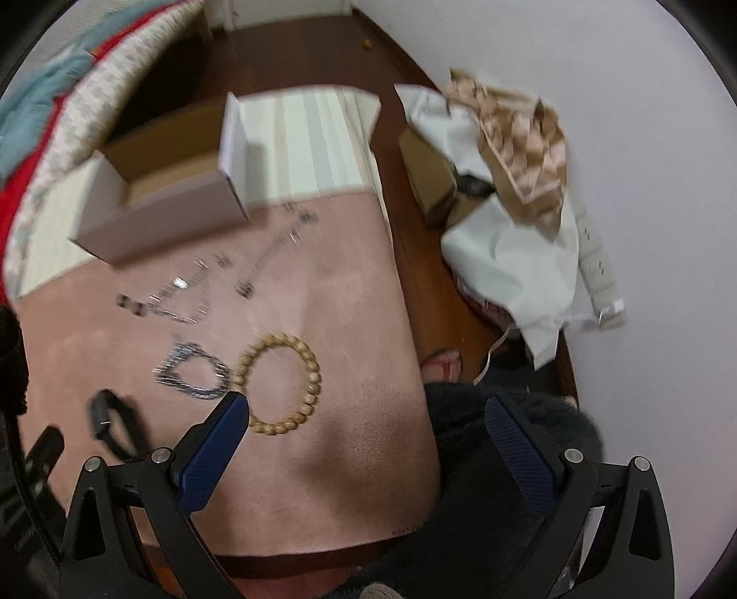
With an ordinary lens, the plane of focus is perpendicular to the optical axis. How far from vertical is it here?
72°.
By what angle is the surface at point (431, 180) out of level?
72°.
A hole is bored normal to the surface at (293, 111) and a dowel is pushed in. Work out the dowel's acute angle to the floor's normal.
0°.
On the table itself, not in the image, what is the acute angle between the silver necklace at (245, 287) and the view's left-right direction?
55°.
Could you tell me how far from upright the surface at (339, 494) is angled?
90°.
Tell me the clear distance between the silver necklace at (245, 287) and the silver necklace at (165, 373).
57 mm.
